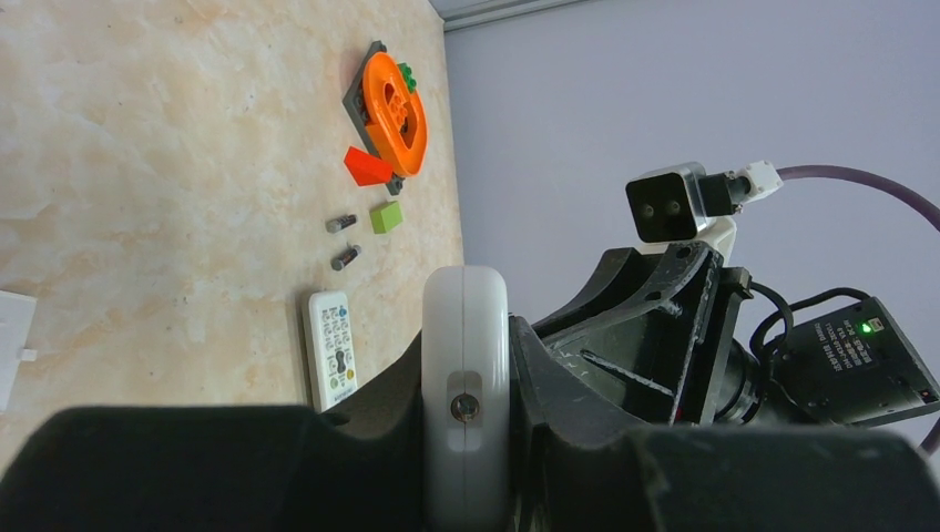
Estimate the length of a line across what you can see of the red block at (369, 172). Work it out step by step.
Real span: about 4.7 cm
Endpoints: (344, 161), (389, 181)
Apparent span = sqrt((389 - 344)^2 + (181 - 161)^2) = 49 px
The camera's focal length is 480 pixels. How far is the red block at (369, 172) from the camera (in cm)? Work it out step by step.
Depth = focal length * real span / apparent span = 480 * 4.7 / 49 = 46.0 cm
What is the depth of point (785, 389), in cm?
25.6
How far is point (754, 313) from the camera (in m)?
0.750
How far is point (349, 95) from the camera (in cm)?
48.2
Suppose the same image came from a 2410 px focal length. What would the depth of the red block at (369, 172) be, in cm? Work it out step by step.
Depth = focal length * real span / apparent span = 2410 * 4.7 / 49 = 231.2 cm
